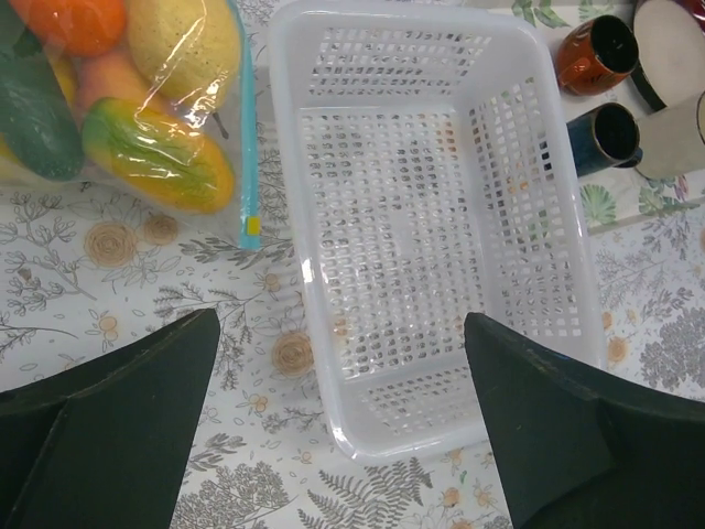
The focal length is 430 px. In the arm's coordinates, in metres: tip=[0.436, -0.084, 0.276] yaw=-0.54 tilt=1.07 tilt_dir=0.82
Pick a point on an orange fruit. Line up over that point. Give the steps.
Orange fruit: pixel (84, 21)
Where the gripper would land: (244, 329)
Offset right in the image ≈ -0.121 m
Offset up in the image ≈ 0.191 m
Image right, in the arm's axes = (cos(yaw), sin(yaw)) = (cos(-0.54), sin(-0.54)) = (0.858, -0.514)
Image up, in the arm's axes = (-sin(yaw), cos(yaw)) = (0.514, 0.858)
Move = offset right · image right + offset up · image up = -0.121 · (0.858, -0.514) + 0.191 · (0.514, 0.858) = (-0.006, 0.226) m
Goal = tip + move = (0.436, -0.084) + (-0.006, 0.226) = (0.430, 0.142) m
Distance to move = √((-0.006)² + 0.226²) = 0.226 m
Lined up to begin with (within 0.02 m)? 0.226 ≥ 0.02, so no
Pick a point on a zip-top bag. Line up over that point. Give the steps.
Zip-top bag: pixel (215, 104)
Where the gripper would land: (244, 329)
Offset right in the image ≈ -0.039 m
Offset up in the image ≈ 0.158 m
Image right, in the arm's axes = (cos(yaw), sin(yaw)) = (cos(-0.54), sin(-0.54)) = (0.858, -0.514)
Image up, in the arm's axes = (-sin(yaw), cos(yaw)) = (0.514, 0.858)
Move = offset right · image right + offset up · image up = -0.039 · (0.858, -0.514) + 0.158 · (0.514, 0.858) = (0.048, 0.156) m
Goal = tip + move = (0.436, -0.084) + (0.048, 0.156) = (0.484, 0.072) m
Distance to move = √(0.048² + 0.156²) = 0.163 m
Lined up to begin with (within 0.02 m)? 0.163 ≥ 0.02, so no
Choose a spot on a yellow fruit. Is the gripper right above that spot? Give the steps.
Yellow fruit: pixel (181, 39)
Where the gripper would land: (244, 329)
Offset right in the image ≈ -0.063 m
Offset up in the image ≈ 0.181 m
Image right, in the arm's axes = (cos(yaw), sin(yaw)) = (cos(-0.54), sin(-0.54)) = (0.858, -0.514)
Image up, in the arm's axes = (-sin(yaw), cos(yaw)) = (0.514, 0.858)
Move = offset right · image right + offset up · image up = -0.063 · (0.858, -0.514) + 0.181 · (0.514, 0.858) = (0.039, 0.188) m
Goal = tip + move = (0.436, -0.084) + (0.039, 0.188) = (0.475, 0.104) m
Distance to move = √(0.039² + 0.188²) = 0.192 m
Lined up (within 0.02 m)? 0.192 ≥ 0.02, so no
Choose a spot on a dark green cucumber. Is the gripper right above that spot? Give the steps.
Dark green cucumber: pixel (33, 104)
Where the gripper would land: (244, 329)
Offset right in the image ≈ -0.144 m
Offset up in the image ≈ 0.132 m
Image right, in the arm's axes = (cos(yaw), sin(yaw)) = (cos(-0.54), sin(-0.54)) = (0.858, -0.514)
Image up, in the arm's axes = (-sin(yaw), cos(yaw)) = (0.514, 0.858)
Move = offset right · image right + offset up · image up = -0.144 · (0.858, -0.514) + 0.132 · (0.514, 0.858) = (-0.056, 0.187) m
Goal = tip + move = (0.436, -0.084) + (-0.056, 0.187) = (0.380, 0.103) m
Distance to move = √((-0.056)² + 0.187²) = 0.195 m
Lined up (within 0.02 m)? 0.195 ≥ 0.02, so no
